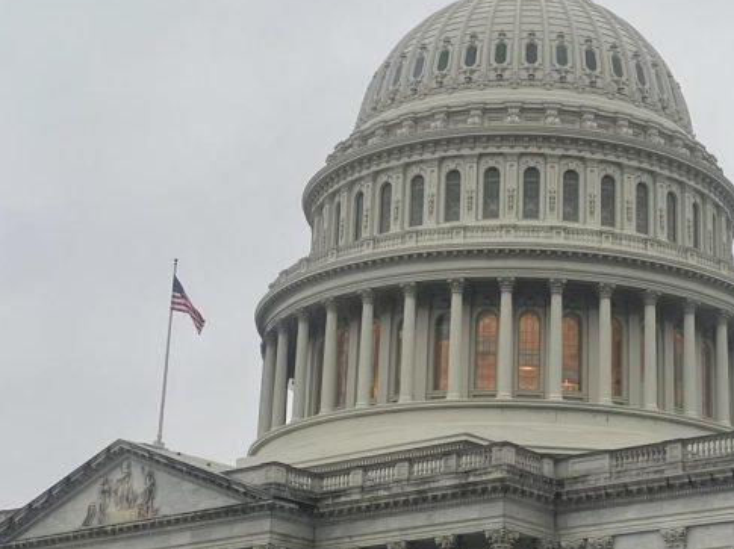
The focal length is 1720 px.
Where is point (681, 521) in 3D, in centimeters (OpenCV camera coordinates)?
(1161, 914, 6262)

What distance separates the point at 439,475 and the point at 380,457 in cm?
631

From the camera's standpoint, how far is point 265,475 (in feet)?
233

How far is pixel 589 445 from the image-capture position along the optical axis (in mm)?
77899

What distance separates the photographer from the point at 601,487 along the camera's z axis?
64.8m

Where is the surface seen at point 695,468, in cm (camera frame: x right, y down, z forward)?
(1210, 718, 6253)

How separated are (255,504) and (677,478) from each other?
57.3 ft

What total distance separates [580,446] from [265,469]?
15.2 meters

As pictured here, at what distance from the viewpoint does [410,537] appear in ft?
220

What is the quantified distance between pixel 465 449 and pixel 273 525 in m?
8.41

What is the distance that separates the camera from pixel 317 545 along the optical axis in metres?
70.4

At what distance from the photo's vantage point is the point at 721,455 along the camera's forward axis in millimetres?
62410

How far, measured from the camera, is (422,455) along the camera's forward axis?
2701 inches

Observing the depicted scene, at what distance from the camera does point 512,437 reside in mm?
77830

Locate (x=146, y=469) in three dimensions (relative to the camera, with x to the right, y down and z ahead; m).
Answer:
(-9.33, 8.33, 74.31)

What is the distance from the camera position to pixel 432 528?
2624 inches

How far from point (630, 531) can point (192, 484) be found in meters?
18.9
